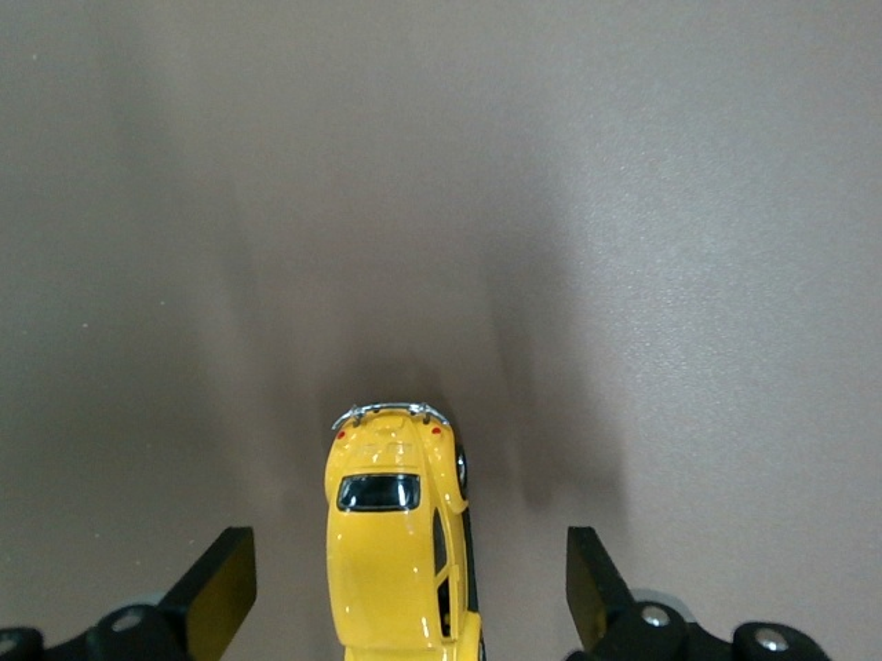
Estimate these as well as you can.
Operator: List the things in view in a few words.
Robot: A toy car and two gripper fingers.
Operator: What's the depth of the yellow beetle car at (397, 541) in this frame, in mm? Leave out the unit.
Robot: 159
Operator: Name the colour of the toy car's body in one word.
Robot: Yellow
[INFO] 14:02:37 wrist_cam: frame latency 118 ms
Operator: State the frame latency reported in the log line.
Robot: 118 ms
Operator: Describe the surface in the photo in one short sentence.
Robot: It is a plain, smooth grey surface with a slight sheen.
